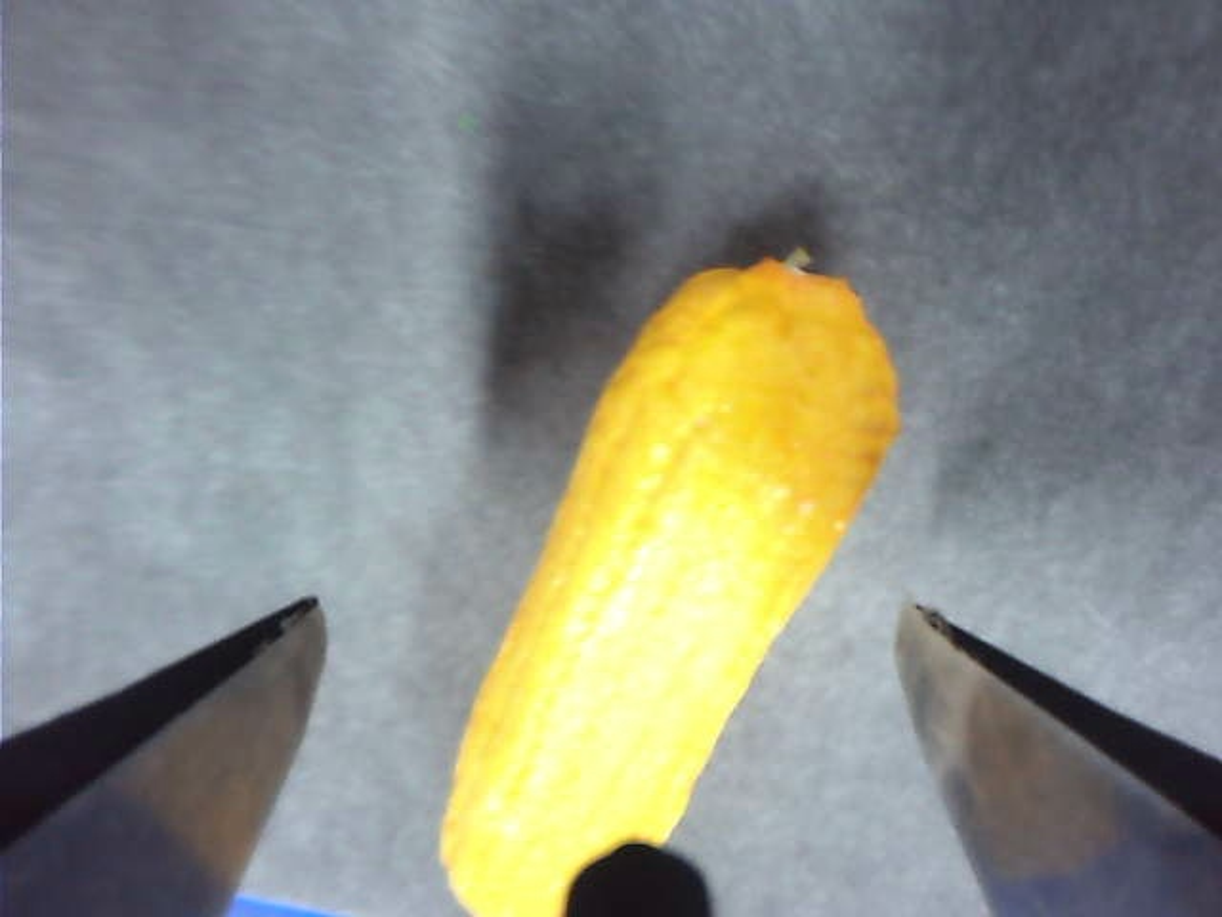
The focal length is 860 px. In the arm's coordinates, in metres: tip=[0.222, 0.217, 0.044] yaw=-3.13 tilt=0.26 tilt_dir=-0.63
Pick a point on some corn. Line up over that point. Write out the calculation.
Corn: at (676, 585)
Spot straight below the gripper: (625, 622)
Error right in the picture ≈ 0.008 m
Error up in the picture ≈ 0.009 m
Picture right, in the arm's axes = (cos(yaw), sin(yaw)) = (cos(-3.13), sin(-3.13)) = (-1.000, -0.012)
Picture up, in the arm's axes = (-sin(yaw), cos(yaw)) = (0.012, -1.000)
Move = error right × picture right + error up × picture up = 0.008 × (-1.000, -0.012) + 0.009 × (0.012, -1.000) = (-0.008, -0.009) m
Goal = tip + move = (0.222, 0.217) + (-0.008, -0.009) = (0.214, 0.208) m
Distance to move = √((-0.008)² + (-0.009)²) = 0.012 m
Lined up already (within 0.02 m)? 0.012 < 0.02, so yes
